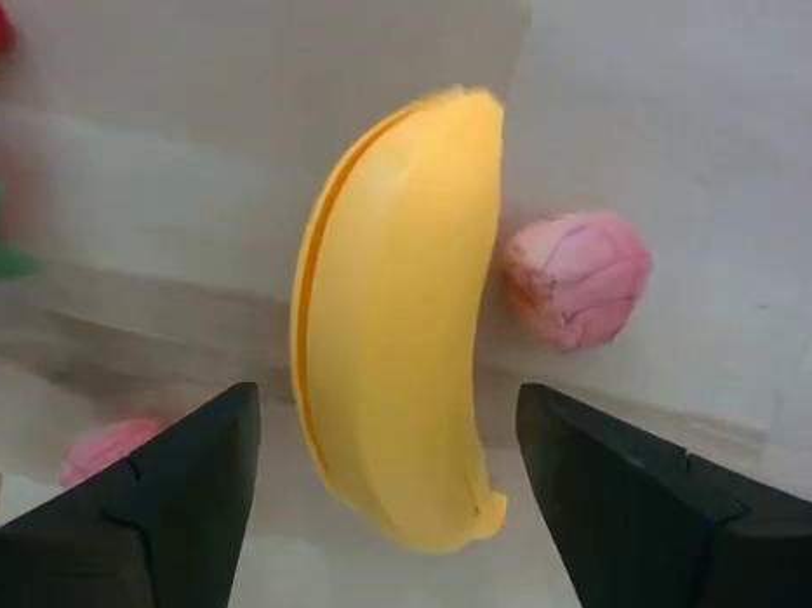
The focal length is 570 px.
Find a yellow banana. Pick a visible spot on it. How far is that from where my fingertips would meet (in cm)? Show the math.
Where the fingertips would meet: at (405, 410), depth ≈ 10.9 cm
Yellow banana: at (395, 391), depth ≈ 10.2 cm
Ahead = object depth - fingertip depth = 10.2 - 10.9 = -0.7 cm
Right of the fingertips ≈ -0.2 cm
Down from the fingertips ≈ -0.4 cm
Straight-line distance = √(ahead² + right² + down²) = √((-0.7)² + (-0.2)² + (-0.4)²) = 0.8 cm
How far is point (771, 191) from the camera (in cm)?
12.5
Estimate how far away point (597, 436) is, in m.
0.082
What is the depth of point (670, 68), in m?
0.120
